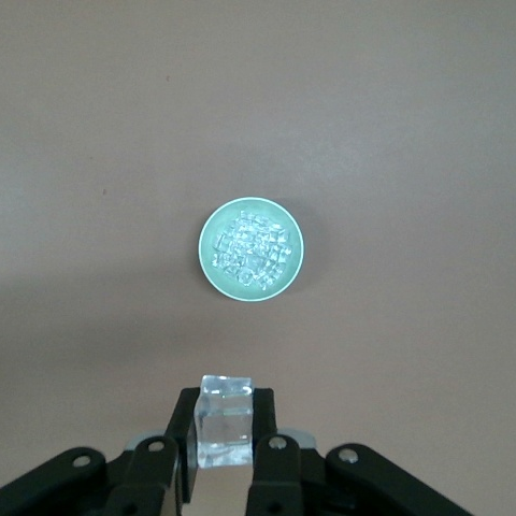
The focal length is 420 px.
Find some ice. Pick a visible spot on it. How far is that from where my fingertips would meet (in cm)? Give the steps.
Where the fingertips would meet: at (226, 411), depth ≈ 16.4 cm
Ice: at (253, 251), depth ≈ 56.1 cm
Ahead = object depth − fingertip depth = 56.1 − 16.4 = 39.7 cm
Right of the fingertips ≈ 1.0 cm
Down from the fingertips ≈ -7.1 cm
Straight-line distance = √(ahead² + right² + down²) = √(39.7² + 1.0² + (-7.1)²) = 40.3 cm
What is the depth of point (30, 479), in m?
0.101
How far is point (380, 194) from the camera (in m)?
0.575
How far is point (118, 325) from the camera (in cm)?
59.9
